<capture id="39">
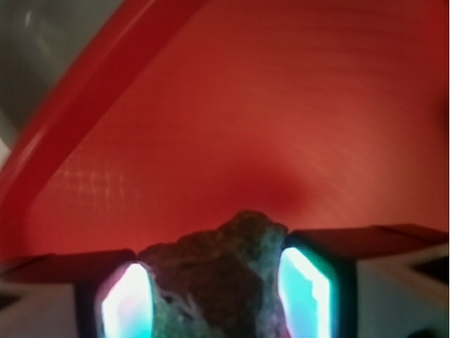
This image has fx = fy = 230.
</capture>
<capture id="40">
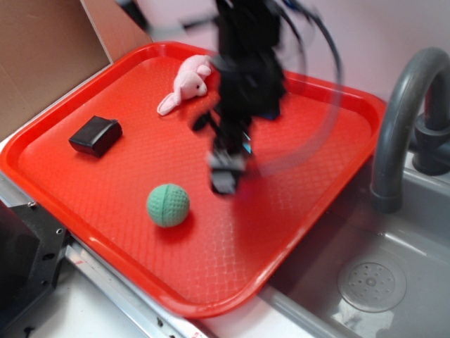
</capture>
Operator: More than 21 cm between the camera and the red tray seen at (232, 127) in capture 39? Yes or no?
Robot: no
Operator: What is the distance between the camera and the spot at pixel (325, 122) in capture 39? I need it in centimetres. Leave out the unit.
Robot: 9
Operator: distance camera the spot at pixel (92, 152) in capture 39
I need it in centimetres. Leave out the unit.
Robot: 11
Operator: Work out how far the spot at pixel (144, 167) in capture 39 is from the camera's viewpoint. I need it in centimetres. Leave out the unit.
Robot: 11
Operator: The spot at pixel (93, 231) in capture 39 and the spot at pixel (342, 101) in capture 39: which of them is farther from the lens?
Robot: spot at pixel (93, 231) in capture 39
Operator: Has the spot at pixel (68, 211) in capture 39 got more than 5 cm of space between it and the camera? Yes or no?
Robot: yes
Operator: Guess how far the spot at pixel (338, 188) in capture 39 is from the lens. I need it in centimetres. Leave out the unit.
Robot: 9
